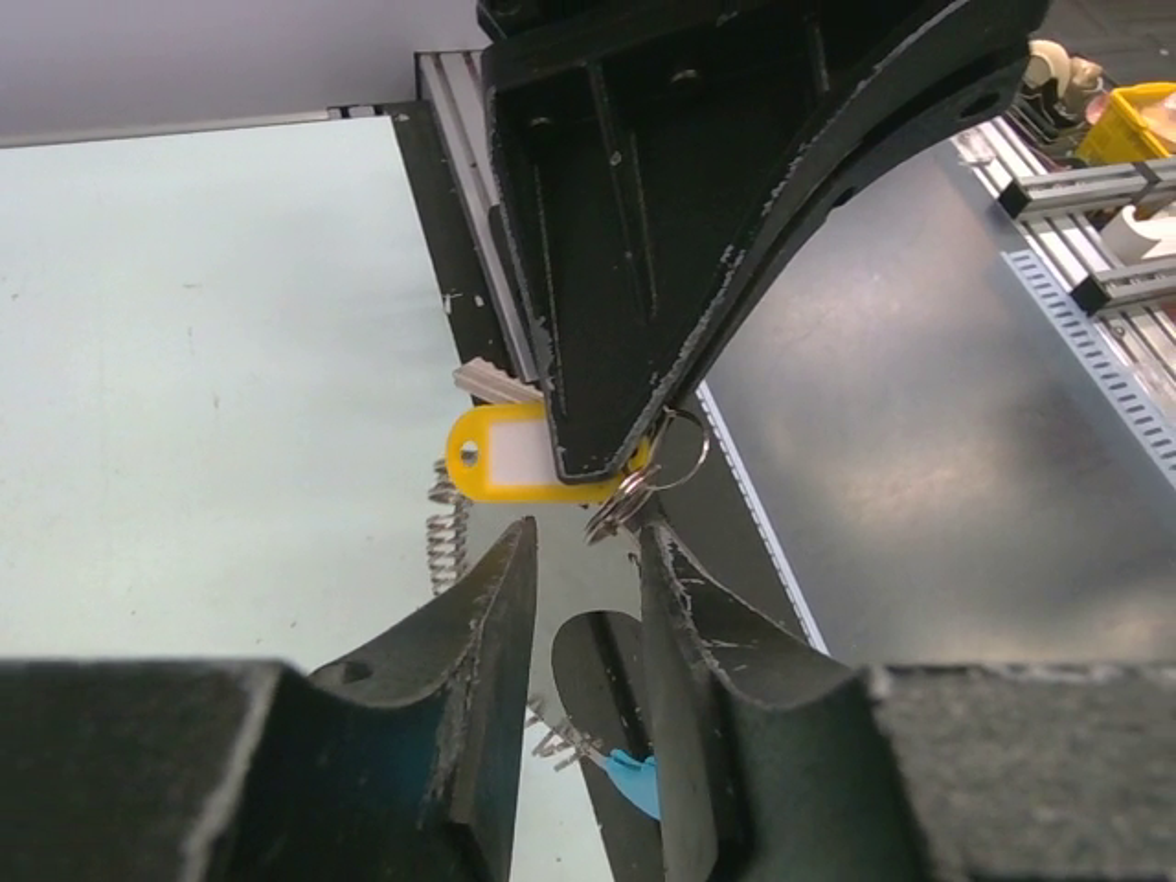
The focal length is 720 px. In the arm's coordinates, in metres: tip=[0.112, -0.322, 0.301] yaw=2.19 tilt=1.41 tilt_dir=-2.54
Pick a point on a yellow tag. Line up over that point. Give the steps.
Yellow tag: pixel (500, 460)
Going straight down, the gripper lands at: (526, 741)
Error right in the image ≈ -0.019 m
Error up in the image ≈ 0.017 m
Image right, in the arm's axes = (cos(yaw), sin(yaw)) = (cos(2.19), sin(2.19)) = (-0.580, 0.814)
Image up, in the arm's axes = (-sin(yaw), cos(yaw)) = (-0.814, -0.580)
Move = error right · image right + error up · image up = -0.019 · (-0.580, 0.814) + 0.017 · (-0.814, -0.580) = (-0.003, -0.025) m
New position = tip + move = (0.112, -0.322) + (-0.003, -0.025) = (0.109, -0.347) m
Length of the move = √((-0.003)² + (-0.025)²) = 0.025 m
Already lined up (within 0.02 m)? 0.025 ≥ 0.02, so no
